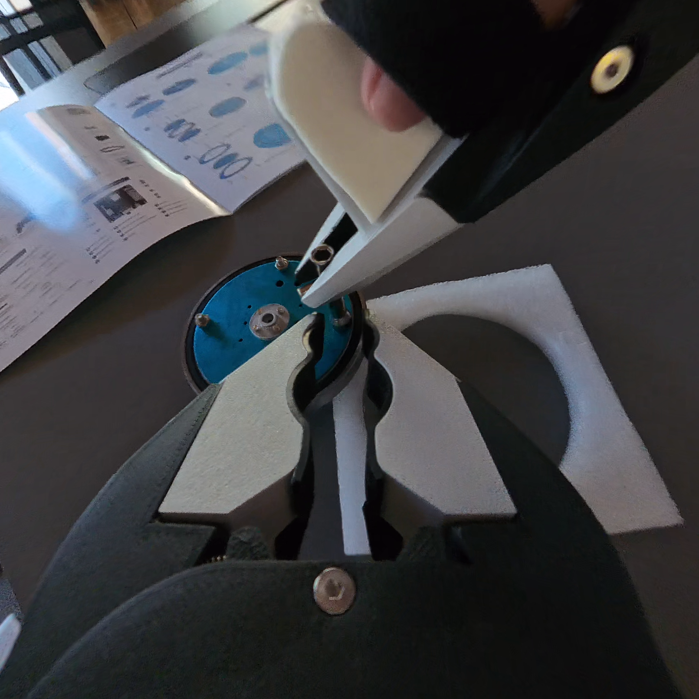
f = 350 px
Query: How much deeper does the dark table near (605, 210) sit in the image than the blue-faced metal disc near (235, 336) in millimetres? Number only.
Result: 35
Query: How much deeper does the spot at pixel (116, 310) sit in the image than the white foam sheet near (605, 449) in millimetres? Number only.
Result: 91
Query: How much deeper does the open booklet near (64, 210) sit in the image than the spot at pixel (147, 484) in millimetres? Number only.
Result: 197
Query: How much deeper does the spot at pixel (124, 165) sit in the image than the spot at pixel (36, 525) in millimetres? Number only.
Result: 121
